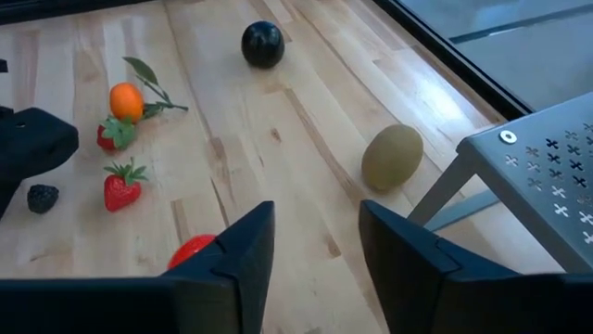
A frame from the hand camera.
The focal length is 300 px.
true length of the brown kiwi at pixel (392, 157) (cm)	7
the dark round plum at pixel (262, 41) width across (cm)	5
grip width for the brown kiwi at pixel (392, 157) (cm)	5
the dark round plum at pixel (262, 41) ↔ the brown kiwi at pixel (392, 157) distance (cm)	23
nearer item, the dark round plum at pixel (262, 41) vs the brown kiwi at pixel (392, 157)	brown kiwi
the strawberry at pixel (122, 189) camera range (cm)	28
